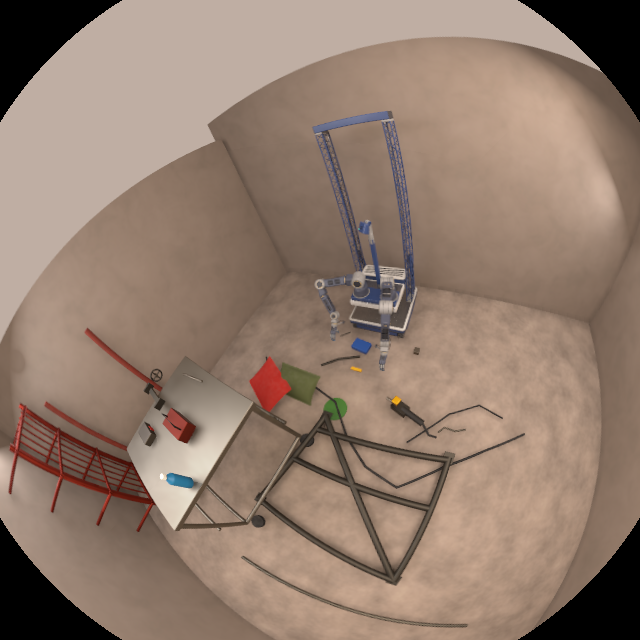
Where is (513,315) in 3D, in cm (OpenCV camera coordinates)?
(213.2, -5.0, 186.0)

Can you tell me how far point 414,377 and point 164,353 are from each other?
2.599 metres

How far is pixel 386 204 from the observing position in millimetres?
1964

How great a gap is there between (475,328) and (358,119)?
2146mm

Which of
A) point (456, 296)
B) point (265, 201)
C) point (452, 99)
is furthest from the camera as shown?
point (265, 201)

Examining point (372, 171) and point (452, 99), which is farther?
point (372, 171)

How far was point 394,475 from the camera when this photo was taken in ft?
4.580

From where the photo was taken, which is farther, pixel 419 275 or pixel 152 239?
pixel 419 275

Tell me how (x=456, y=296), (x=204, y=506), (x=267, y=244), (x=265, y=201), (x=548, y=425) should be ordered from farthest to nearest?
(x=267, y=244), (x=265, y=201), (x=456, y=296), (x=204, y=506), (x=548, y=425)

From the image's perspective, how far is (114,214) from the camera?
4.337 feet

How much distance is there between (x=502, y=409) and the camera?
54.33 inches

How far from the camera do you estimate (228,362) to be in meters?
2.705

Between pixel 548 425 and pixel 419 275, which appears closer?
pixel 548 425

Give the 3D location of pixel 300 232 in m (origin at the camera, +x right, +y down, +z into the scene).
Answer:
(-0.256, -1.147, 2.815)

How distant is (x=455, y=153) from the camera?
1.238 metres

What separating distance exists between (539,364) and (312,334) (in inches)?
98.92

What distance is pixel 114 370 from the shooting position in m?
1.584

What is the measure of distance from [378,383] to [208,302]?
211.2 centimetres

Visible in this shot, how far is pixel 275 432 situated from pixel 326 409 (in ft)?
1.772

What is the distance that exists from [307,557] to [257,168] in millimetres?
3921

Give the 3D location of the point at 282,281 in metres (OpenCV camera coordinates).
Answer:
(-0.587, -0.603, 3.486)

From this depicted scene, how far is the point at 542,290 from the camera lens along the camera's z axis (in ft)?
5.188

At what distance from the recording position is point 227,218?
96.90 inches
